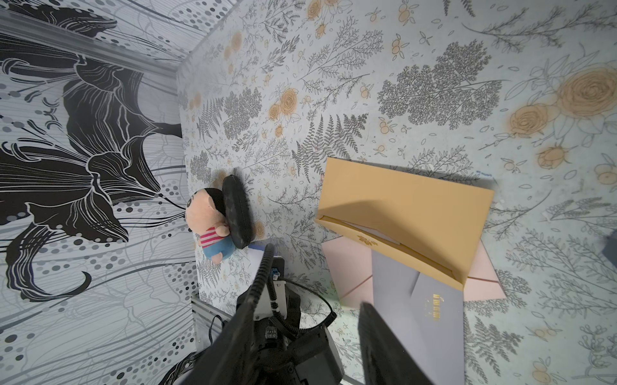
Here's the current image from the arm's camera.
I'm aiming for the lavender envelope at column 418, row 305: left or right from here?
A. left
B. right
B
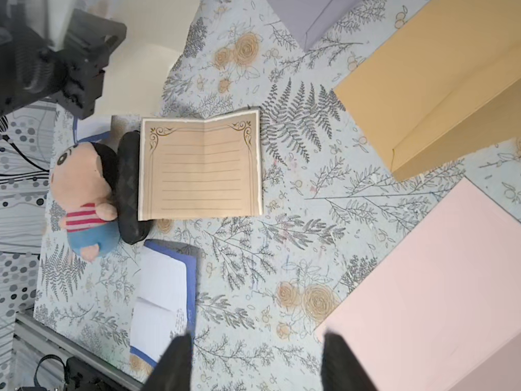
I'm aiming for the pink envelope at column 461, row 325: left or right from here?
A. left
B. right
B
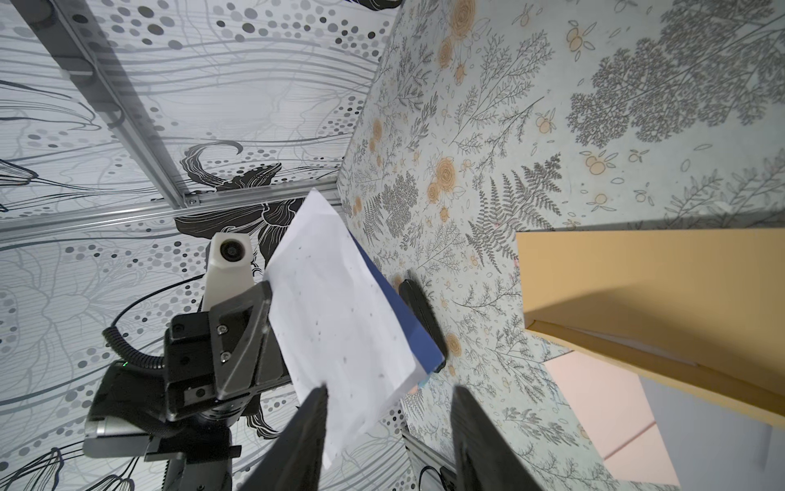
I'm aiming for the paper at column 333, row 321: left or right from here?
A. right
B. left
B
